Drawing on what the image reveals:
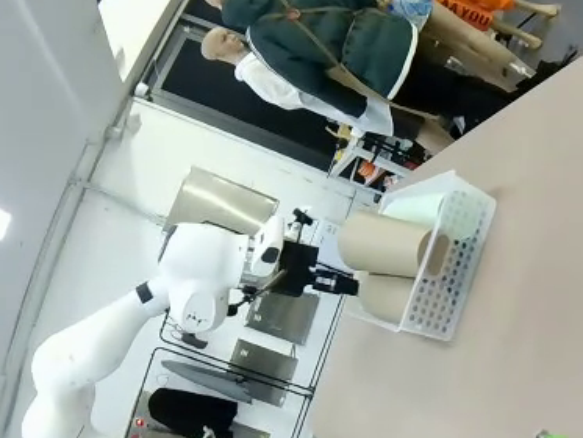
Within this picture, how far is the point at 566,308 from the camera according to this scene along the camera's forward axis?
1.504ft

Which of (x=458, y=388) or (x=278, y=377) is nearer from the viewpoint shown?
(x=458, y=388)

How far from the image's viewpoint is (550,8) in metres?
2.800

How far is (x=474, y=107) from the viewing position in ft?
7.366

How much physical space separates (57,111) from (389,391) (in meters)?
3.038

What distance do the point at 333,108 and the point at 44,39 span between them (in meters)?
1.530

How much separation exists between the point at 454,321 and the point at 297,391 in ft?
12.759

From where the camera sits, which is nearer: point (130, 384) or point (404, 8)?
point (404, 8)

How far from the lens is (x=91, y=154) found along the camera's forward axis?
4.174 meters

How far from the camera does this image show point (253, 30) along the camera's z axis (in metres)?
2.117

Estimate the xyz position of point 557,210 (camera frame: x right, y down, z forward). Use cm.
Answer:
(27.0, -1.3, 53.9)

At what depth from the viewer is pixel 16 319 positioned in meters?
3.774

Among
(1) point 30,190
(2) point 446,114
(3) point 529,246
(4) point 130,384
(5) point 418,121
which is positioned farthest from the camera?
(4) point 130,384

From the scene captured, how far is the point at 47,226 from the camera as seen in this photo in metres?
3.834

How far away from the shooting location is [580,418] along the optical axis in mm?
379

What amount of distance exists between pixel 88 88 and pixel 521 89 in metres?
2.638

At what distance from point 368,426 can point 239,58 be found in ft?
6.921

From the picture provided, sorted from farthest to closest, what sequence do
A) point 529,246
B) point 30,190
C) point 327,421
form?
point 30,190, point 327,421, point 529,246

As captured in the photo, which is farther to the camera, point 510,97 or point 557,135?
point 510,97

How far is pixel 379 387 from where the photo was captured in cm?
86.1

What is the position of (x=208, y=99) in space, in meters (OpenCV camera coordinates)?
(-0.690, -0.981, 4.581)

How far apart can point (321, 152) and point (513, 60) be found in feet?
7.741

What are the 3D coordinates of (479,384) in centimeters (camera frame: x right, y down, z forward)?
(19.7, 17.4, 56.1)
